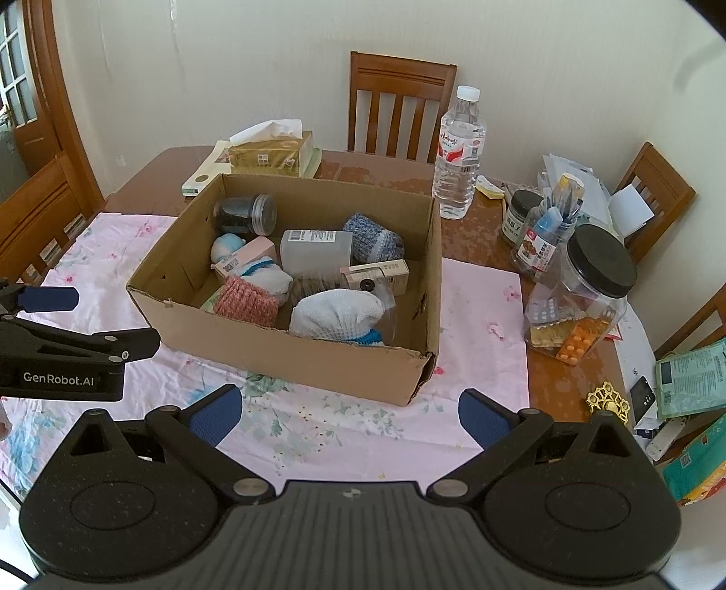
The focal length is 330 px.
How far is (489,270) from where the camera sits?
17.97 inches

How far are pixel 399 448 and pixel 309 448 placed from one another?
0.085 metres

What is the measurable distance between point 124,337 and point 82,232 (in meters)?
0.546

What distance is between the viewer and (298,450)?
298mm

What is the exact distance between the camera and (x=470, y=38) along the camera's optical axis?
0.845 metres

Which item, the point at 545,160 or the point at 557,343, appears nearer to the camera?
the point at 557,343

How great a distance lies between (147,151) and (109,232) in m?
1.403

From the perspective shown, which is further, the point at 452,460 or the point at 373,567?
the point at 452,460

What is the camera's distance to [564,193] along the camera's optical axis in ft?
1.206

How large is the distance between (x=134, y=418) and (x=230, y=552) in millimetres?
349

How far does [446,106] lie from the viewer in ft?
3.419

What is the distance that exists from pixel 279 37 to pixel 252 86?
0.829 ft

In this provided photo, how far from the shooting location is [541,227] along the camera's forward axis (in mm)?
392

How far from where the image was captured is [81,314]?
37.2cm

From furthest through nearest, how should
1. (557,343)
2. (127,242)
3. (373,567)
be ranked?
(127,242)
(557,343)
(373,567)

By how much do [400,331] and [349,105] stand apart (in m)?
1.079

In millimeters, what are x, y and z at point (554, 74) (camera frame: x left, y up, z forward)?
(-746, 874, 840)

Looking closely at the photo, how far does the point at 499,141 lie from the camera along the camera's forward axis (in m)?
1.124

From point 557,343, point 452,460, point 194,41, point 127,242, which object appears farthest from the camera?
point 194,41

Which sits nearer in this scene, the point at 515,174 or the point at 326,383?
the point at 326,383

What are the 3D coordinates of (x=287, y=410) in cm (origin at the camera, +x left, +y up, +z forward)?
(6.4, -9.8, 32.2)

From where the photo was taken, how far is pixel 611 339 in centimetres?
39.2

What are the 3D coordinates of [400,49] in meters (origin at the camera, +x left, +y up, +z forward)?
(-0.176, 0.948, 0.939)
